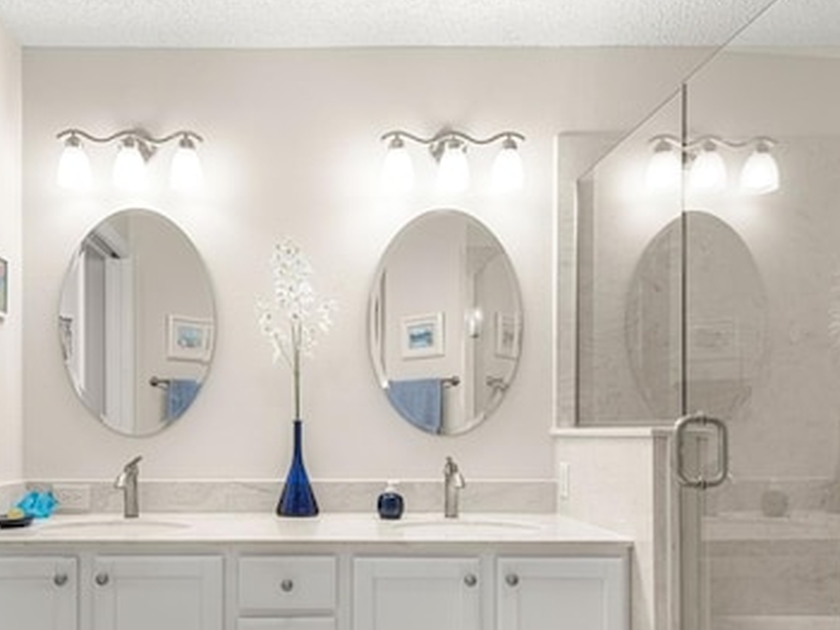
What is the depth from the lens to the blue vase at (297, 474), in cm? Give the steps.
Edges: (298, 418), (298, 517)
Actual size parallel to the image plane ≈ 32.4 cm
Size in the image = 517 - 418 = 99 px
Focal length ≈ 840 px
Depth = focal length × actual size / size in the image = 840 × 32.4 / 99 = 274.9 cm
